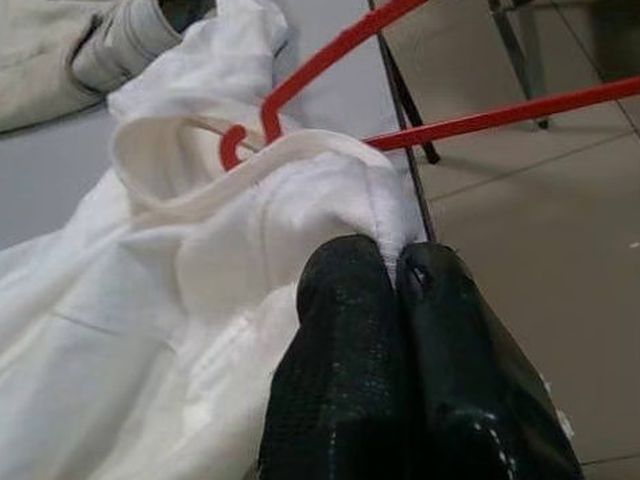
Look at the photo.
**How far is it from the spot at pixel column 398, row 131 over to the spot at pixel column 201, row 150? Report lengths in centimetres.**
roughly 9.7 centimetres

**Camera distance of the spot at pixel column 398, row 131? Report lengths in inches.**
roughly 10.4 inches

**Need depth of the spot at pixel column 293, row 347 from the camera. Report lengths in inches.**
roughly 2.7 inches

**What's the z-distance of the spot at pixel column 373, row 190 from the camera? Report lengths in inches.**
roughly 3.9 inches

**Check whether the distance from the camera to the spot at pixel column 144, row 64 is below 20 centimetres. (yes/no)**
no

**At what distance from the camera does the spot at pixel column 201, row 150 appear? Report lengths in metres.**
roughly 0.266 metres

